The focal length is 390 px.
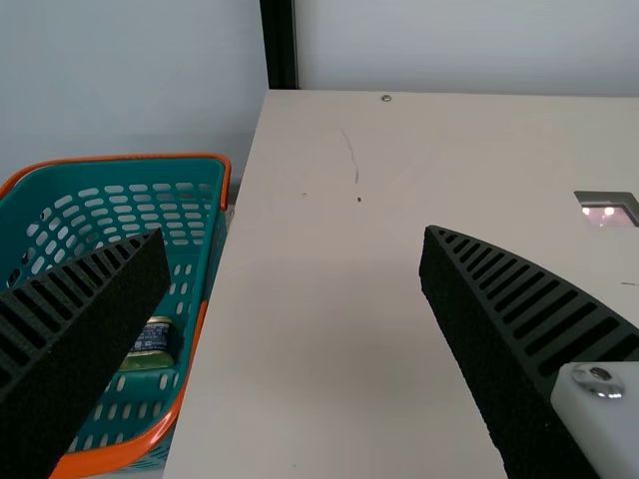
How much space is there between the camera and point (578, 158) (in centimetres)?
45.4

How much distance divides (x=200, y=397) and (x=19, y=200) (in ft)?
1.19

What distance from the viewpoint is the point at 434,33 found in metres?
0.53

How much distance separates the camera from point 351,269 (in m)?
0.35

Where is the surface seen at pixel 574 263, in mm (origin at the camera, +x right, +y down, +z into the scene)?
(235, 28, 355)

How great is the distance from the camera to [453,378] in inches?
11.26

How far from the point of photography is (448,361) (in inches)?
11.58

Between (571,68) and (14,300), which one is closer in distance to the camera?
(14,300)

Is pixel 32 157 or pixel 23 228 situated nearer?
pixel 23 228

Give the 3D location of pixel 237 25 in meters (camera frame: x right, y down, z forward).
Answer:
(-0.113, -0.285, 0.529)

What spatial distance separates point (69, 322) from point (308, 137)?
41.8 cm

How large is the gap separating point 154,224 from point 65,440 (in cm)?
55.7

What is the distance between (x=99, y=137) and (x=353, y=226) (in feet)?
1.73

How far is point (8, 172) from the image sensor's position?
2.380 ft

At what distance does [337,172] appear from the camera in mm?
434

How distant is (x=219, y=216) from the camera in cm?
43.4

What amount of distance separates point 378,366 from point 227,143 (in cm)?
50.8

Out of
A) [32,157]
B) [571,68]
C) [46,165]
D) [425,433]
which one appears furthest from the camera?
[32,157]

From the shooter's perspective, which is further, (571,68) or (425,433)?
(571,68)

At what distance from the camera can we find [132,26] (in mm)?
531

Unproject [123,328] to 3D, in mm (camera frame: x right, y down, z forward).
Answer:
(-52, 25, 102)

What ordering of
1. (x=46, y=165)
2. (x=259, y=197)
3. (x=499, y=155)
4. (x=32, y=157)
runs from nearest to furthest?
(x=259, y=197)
(x=499, y=155)
(x=46, y=165)
(x=32, y=157)

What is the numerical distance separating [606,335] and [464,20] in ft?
1.81
